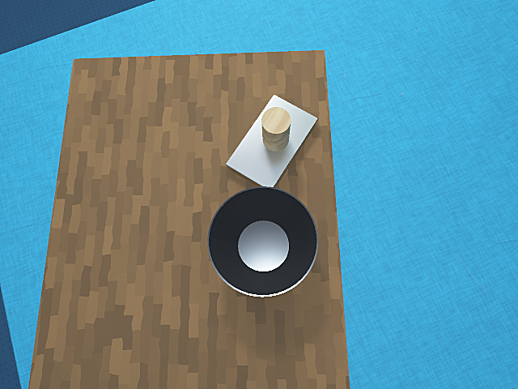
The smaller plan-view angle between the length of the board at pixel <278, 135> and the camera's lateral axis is 58°.
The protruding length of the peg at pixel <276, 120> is 4cm.
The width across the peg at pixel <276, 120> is 3cm.
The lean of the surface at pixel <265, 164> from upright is 90°.
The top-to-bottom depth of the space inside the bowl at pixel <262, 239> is 4cm.
